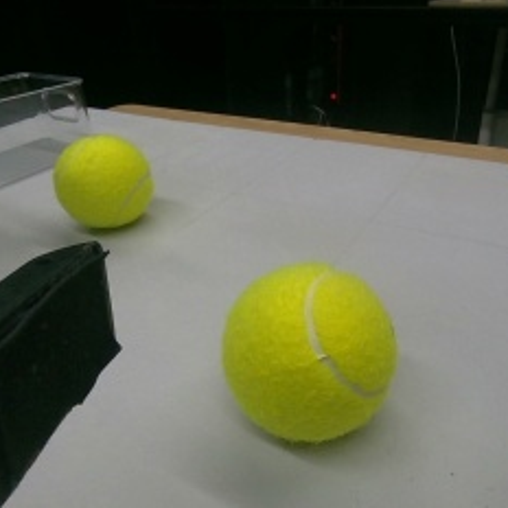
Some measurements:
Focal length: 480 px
**Question:** Measured side to side, is the tennis ball @ (309,331) larger than 0.11 m?
**Answer:** no

**Question:** What depth does the camera see the tennis ball @ (309,331) at? I need it in metres. Round it.
**Answer:** 0.15 m

